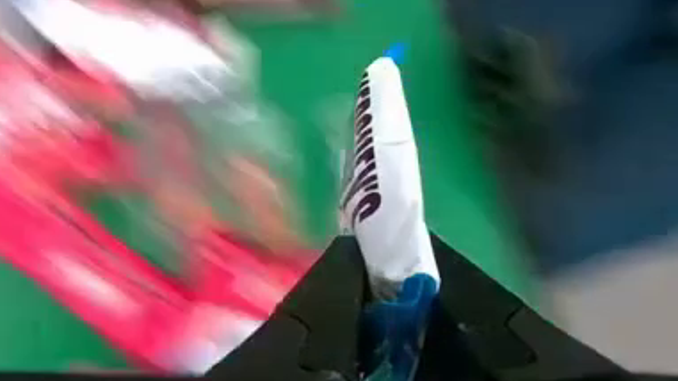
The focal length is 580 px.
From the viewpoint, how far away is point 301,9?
0.302m

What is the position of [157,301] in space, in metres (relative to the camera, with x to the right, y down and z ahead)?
(-0.073, 0.044, 0.229)

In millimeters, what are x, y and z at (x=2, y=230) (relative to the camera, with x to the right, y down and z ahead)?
(-130, 16, 215)

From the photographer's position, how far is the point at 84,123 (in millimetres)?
231

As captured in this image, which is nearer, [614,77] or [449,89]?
[449,89]

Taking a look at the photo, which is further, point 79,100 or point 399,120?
point 79,100

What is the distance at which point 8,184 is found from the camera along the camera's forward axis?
21.4 cm

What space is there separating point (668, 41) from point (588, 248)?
0.252 m

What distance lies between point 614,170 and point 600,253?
0.086 meters

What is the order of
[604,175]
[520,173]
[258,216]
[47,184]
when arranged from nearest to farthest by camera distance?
[47,184] < [258,216] < [520,173] < [604,175]

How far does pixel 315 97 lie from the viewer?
0.974ft

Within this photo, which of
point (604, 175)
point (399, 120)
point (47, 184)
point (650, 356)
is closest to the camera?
point (399, 120)

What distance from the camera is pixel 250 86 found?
0.923 feet

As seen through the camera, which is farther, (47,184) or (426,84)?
(426,84)

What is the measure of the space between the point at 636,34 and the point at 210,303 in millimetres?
581

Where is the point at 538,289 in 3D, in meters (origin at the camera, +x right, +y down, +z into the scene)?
(0.111, 0.055, 0.334)

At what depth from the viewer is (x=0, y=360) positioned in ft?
0.702

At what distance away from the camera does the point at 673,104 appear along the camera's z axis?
0.608m

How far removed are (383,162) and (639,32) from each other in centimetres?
63.6

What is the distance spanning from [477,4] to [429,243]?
0.307 m

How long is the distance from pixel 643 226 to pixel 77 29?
0.572 metres

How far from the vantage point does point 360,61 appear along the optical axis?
12.37 inches

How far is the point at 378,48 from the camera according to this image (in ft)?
1.053
